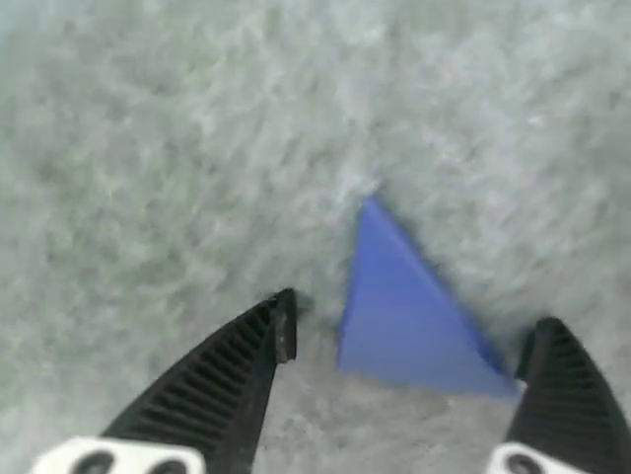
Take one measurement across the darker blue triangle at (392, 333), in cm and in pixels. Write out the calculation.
Physical size ≈ 3.5 cm
Edges: (344, 371), (446, 292)
Size in the image = √((446 − 344)² + (371 − 292)²) = 129 px
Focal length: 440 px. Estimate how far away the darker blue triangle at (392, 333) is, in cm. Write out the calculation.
Depth = focal length × physical size / size in the image = 440 × 3.5 / 129 = 11.9 cm
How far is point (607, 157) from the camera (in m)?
0.097
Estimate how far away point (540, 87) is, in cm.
9.1
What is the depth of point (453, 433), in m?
0.137
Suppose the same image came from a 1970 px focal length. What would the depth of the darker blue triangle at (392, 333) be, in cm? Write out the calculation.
Depth = focal length × physical size / size in the image = 1970 × 3.5 / 129 = 53.4 cm
